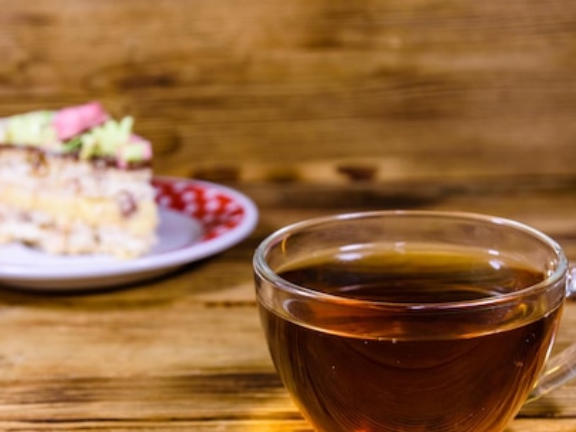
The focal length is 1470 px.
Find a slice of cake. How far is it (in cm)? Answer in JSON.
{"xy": [60, 183], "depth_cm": 68.9}
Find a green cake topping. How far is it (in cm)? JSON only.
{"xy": [72, 133], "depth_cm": 68.2}
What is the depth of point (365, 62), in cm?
81.4
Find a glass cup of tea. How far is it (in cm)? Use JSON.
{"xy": [422, 331], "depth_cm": 45.7}
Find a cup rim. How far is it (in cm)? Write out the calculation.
Pixel: (409, 306)
Edge pixels: (252, 261), (569, 266)
Size in pixels = √((569 - 252)² + (266 - 261)²) = 317 px
Physical size ≈ 10.4 cm
Depth = focal length · physical size / size in pixels = 1470 · 10.4 / 317 = 48.2 cm
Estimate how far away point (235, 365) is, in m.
0.566
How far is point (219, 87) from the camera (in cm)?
82.2
